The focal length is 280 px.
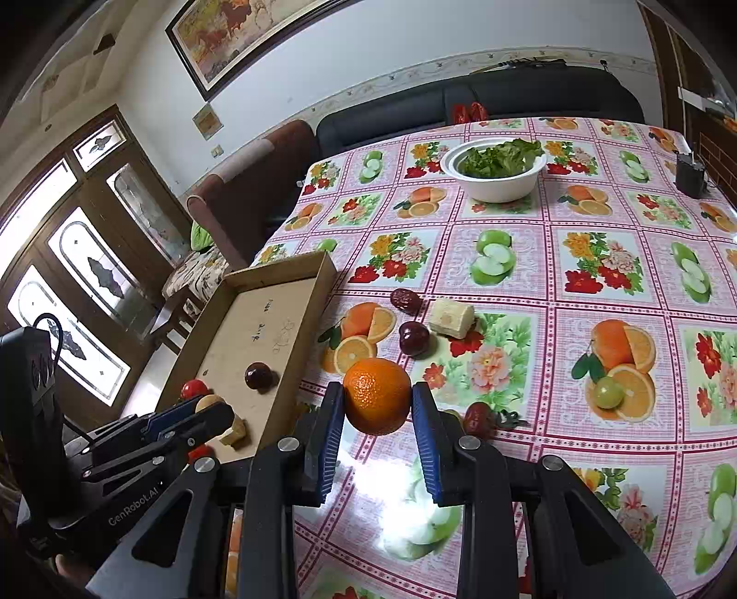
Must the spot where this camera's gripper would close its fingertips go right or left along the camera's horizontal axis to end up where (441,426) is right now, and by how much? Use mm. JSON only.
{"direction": "right", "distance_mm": 21}

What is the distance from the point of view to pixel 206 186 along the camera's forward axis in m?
1.090

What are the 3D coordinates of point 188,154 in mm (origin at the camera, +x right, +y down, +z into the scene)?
(-1904, -1648, 2052)

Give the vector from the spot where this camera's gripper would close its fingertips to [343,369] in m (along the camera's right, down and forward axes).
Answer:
(-0.032, 0.013, 0.135)

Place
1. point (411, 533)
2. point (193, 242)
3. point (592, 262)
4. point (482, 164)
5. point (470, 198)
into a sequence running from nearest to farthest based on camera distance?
1. point (411, 533)
2. point (592, 262)
3. point (482, 164)
4. point (470, 198)
5. point (193, 242)

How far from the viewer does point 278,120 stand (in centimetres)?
162.9

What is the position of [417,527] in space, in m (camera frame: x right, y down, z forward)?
(0.027, 0.140, 0.150)

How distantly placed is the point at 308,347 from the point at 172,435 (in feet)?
0.588

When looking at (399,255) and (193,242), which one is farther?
(193,242)

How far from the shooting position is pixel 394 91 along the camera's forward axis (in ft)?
4.225

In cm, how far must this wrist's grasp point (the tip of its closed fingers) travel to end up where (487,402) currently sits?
10.6

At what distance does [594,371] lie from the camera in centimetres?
16.6

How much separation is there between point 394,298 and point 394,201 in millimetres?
231

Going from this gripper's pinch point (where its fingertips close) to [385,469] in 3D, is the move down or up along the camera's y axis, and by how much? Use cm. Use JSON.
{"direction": "down", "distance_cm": 7.6}

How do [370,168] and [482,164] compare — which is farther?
[370,168]

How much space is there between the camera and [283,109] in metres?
1.548

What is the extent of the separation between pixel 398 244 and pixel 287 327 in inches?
6.80

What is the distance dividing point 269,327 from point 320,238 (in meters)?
0.181

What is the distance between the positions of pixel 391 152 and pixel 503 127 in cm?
22.3

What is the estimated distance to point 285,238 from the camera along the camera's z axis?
49.8 cm

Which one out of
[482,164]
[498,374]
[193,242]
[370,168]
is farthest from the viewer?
[193,242]

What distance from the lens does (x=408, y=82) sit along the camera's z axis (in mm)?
1213

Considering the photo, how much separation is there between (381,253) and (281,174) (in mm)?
1454

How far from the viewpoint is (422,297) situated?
28.6 centimetres

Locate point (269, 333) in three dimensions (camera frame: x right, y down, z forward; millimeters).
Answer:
(-132, 20, 334)

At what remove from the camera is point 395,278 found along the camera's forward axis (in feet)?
1.046
